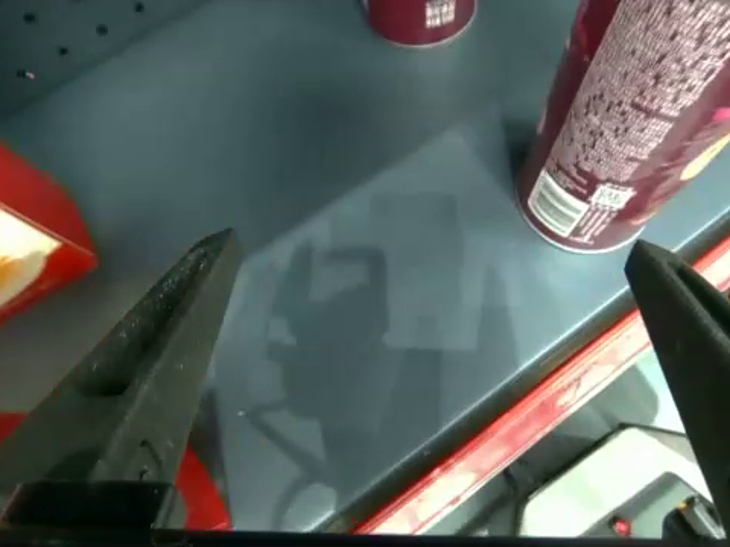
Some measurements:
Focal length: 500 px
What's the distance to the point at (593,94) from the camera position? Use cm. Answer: 15.4
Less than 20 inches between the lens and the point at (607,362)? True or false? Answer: true
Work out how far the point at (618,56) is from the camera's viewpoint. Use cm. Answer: 13.7
